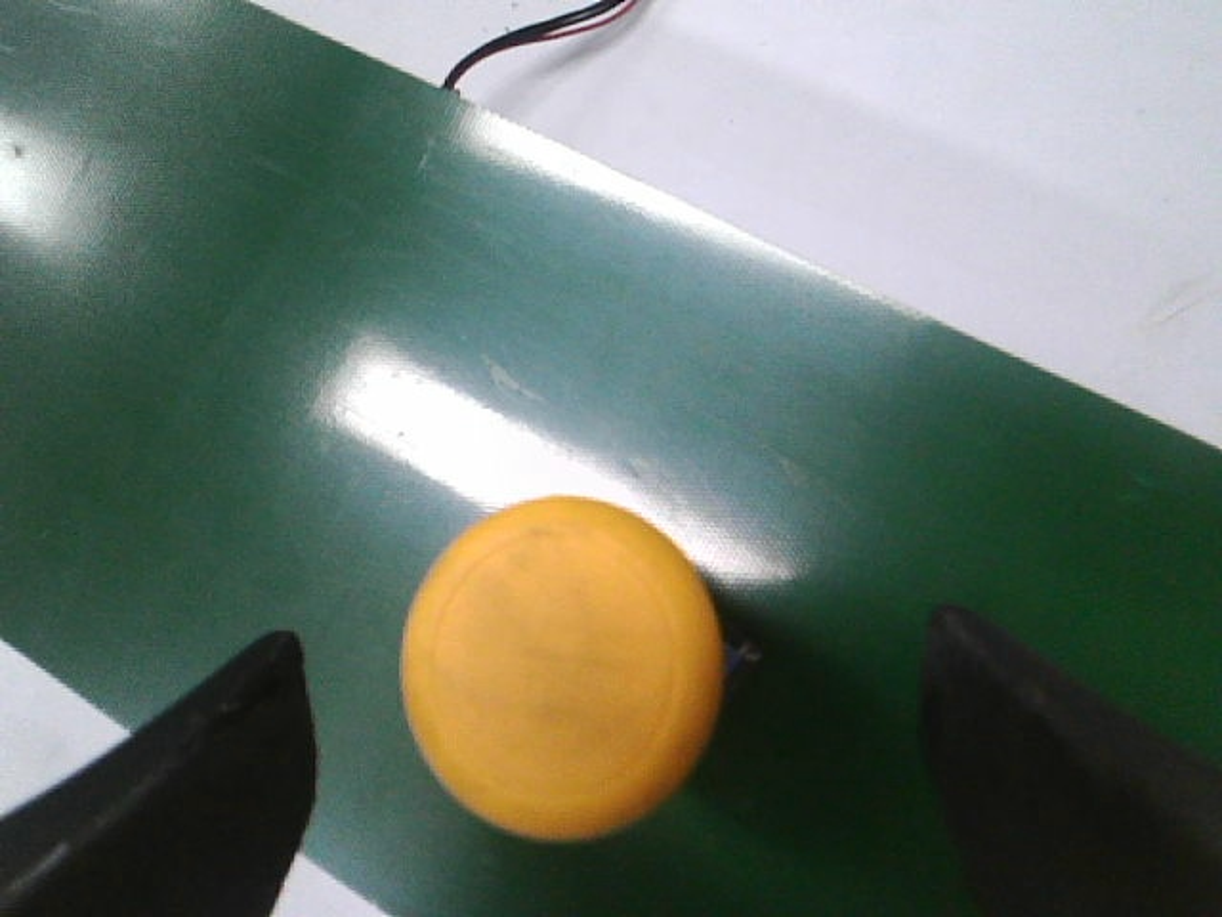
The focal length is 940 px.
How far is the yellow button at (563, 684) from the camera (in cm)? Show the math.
Real size ≈ 4.0 cm
Edges: (563, 497), (563, 839)
Apparent size = 839 − 497 = 342 px
Depth = focal length × real size ÷ apparent size = 940 × 4.0 ÷ 342 = 11.0 cm
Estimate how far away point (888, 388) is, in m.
0.182
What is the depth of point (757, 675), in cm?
17.6
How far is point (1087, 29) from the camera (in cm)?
26.5
